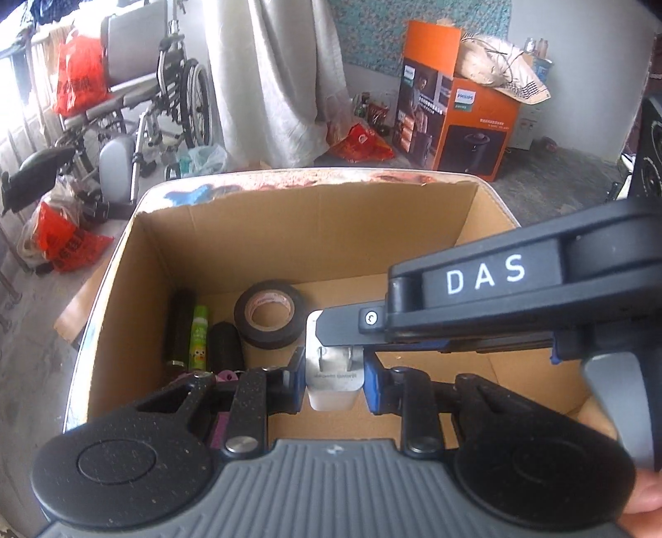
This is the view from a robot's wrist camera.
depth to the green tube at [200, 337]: 10.0 inches
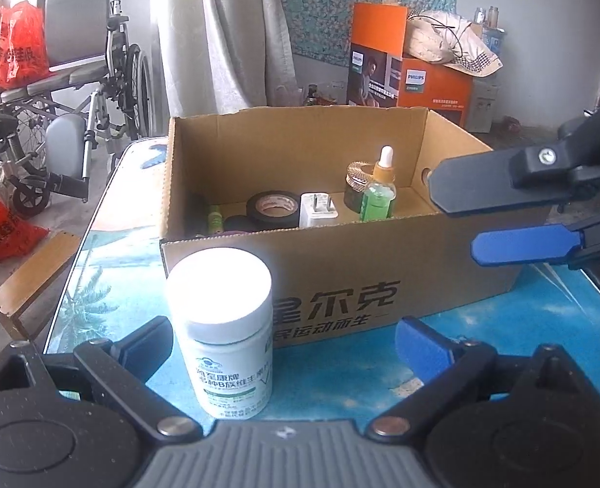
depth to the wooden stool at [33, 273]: 27.6 inches
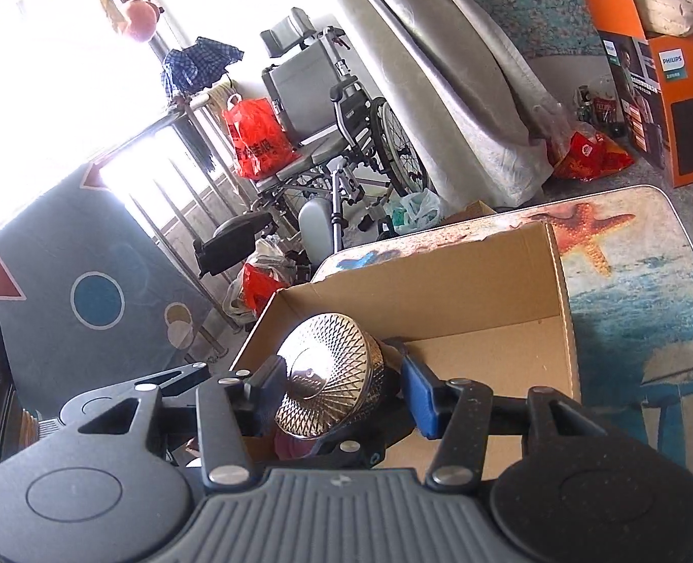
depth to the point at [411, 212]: 56.5 inches
